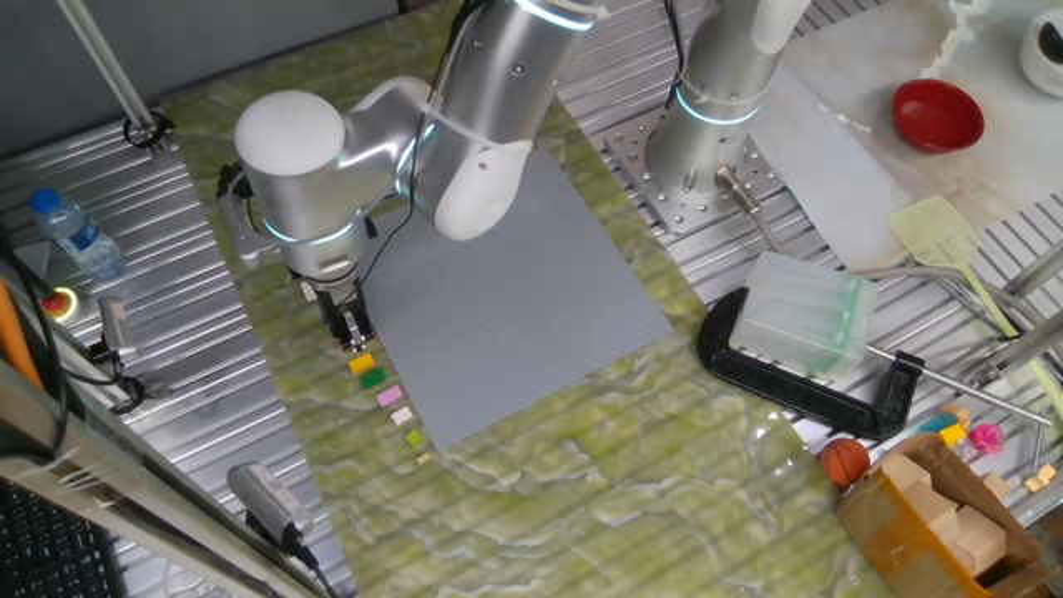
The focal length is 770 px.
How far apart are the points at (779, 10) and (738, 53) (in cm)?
9.0
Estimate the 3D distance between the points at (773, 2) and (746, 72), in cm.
12.6
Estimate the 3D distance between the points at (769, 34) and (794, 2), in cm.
4.6
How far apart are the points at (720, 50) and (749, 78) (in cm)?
5.9
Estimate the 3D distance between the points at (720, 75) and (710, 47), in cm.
4.0
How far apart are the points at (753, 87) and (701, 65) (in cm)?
7.6
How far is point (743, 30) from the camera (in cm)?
93.7
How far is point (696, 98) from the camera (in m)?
1.061
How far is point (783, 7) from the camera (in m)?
0.885
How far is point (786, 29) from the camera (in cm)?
94.2
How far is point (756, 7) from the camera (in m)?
0.891
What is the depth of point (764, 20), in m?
0.901
